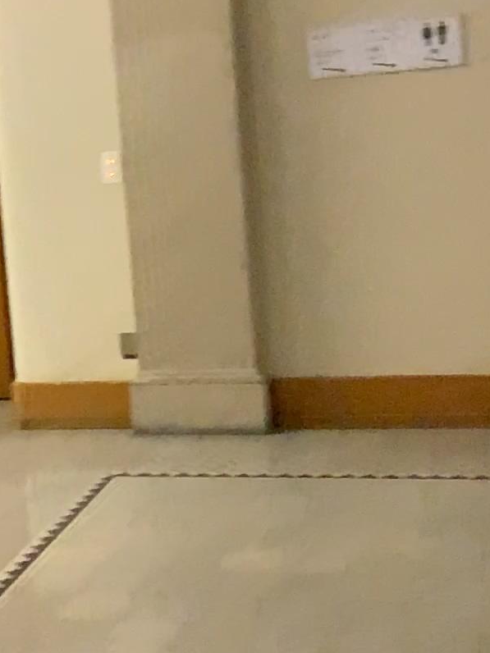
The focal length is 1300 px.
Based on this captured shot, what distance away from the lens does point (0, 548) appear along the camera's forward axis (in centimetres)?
431

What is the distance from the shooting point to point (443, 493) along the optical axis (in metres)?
4.71

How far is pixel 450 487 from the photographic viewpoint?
4.78 metres

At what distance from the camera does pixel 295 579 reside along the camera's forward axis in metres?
3.96
